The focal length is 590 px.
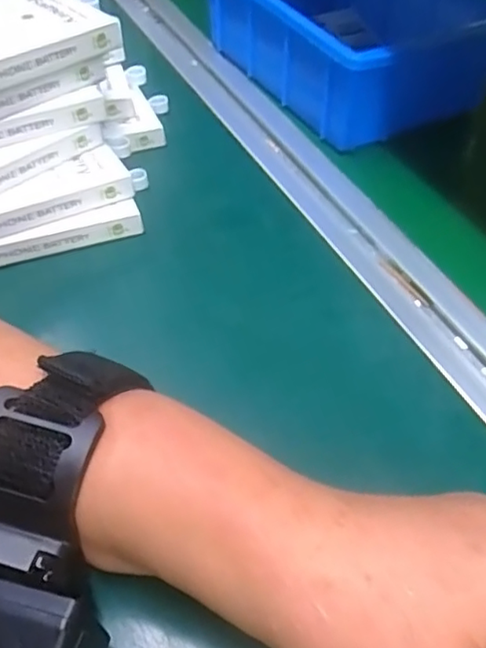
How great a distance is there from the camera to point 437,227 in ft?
1.196

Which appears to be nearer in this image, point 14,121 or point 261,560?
point 261,560

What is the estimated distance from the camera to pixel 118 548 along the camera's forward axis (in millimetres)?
167

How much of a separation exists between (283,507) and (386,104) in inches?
11.94

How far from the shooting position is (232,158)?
38.7 centimetres

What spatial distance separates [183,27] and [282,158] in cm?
20.5

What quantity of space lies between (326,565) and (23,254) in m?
0.236

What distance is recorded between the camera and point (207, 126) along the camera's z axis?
0.411 m

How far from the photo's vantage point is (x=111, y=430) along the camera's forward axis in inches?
6.85

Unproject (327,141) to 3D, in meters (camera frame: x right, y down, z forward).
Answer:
(0.055, -0.117, 0.394)

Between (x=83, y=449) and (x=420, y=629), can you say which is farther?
(x=83, y=449)

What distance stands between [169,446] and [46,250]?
7.16 inches

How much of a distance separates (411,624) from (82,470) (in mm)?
97

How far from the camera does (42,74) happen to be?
0.306 metres

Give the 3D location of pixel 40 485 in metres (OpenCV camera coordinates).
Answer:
(-0.057, 0.046, 0.165)

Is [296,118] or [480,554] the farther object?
[296,118]

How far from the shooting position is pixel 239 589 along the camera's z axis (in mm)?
152

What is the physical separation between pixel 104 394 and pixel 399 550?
96mm

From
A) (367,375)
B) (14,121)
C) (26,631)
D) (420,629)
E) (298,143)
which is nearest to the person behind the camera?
(420,629)

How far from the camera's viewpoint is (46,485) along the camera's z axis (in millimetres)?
165

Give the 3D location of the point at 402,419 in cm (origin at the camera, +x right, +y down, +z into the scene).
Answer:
(7.0, 4.2, 25.5)

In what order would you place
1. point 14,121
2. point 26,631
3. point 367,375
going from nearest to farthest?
point 26,631 < point 367,375 < point 14,121

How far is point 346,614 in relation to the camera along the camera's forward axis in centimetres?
14.0
